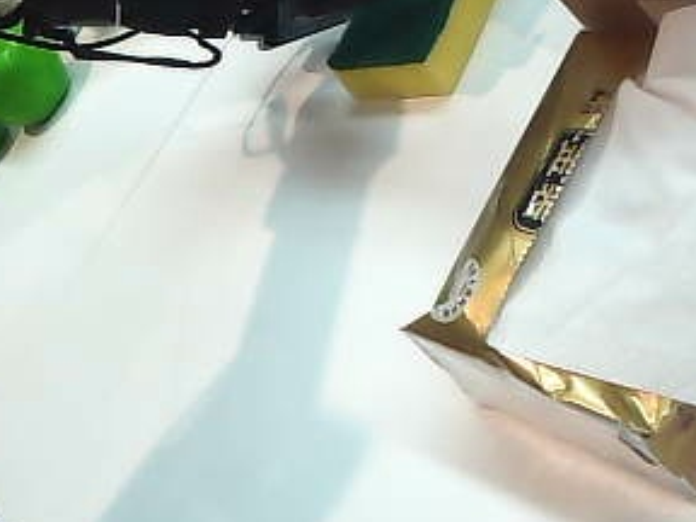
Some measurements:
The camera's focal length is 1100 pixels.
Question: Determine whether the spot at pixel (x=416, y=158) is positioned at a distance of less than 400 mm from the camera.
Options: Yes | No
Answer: No

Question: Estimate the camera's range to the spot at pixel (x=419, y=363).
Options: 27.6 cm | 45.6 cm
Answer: 45.6 cm

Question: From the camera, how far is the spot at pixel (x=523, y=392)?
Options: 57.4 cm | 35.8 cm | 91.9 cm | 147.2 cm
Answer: 35.8 cm

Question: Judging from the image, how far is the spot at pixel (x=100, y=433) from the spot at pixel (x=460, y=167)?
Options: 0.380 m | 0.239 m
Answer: 0.239 m

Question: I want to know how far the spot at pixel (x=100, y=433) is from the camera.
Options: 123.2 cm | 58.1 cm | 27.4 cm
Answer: 58.1 cm

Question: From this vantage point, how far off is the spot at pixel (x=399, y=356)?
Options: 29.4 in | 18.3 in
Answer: 18.3 in

